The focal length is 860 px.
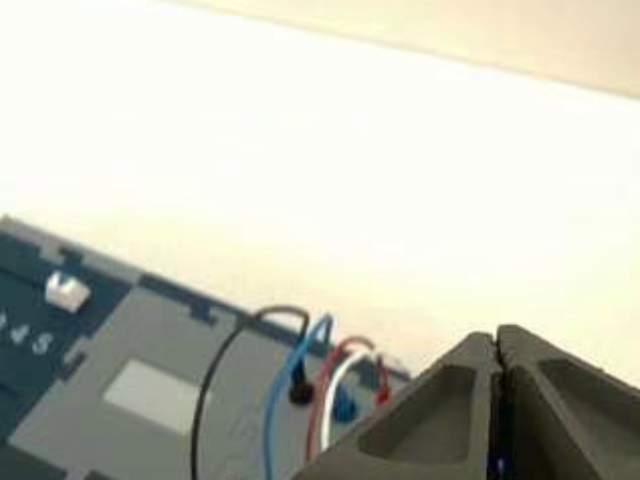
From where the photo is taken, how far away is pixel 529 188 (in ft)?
1.980

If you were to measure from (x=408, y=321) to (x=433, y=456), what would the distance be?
45.9 cm

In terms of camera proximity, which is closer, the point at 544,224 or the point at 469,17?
the point at 544,224

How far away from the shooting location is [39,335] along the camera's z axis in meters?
0.459

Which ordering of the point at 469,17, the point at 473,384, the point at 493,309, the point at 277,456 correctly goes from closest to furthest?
1. the point at 473,384
2. the point at 277,456
3. the point at 493,309
4. the point at 469,17

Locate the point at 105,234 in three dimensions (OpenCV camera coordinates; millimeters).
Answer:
(-143, -4, 616)

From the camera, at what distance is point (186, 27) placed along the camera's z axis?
76.1cm

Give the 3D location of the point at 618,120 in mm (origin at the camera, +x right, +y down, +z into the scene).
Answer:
(233, -94, 639)

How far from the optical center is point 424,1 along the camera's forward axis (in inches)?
26.30

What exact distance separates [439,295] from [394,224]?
0.067 metres

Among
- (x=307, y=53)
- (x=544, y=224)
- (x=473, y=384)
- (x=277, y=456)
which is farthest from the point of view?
(x=307, y=53)

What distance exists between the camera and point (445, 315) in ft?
1.780

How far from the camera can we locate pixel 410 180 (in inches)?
24.37

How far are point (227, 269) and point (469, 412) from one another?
0.491 m

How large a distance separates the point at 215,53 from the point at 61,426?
397mm

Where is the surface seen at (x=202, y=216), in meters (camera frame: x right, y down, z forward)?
(-0.078, -0.017, 0.616)

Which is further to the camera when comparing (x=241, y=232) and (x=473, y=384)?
(x=241, y=232)

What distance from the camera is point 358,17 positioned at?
0.708 m

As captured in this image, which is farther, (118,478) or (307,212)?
(307,212)

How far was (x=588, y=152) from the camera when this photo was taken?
0.619 meters

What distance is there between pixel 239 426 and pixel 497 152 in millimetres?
313

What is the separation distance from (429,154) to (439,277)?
115 mm

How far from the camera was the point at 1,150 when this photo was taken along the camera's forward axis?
0.681 meters
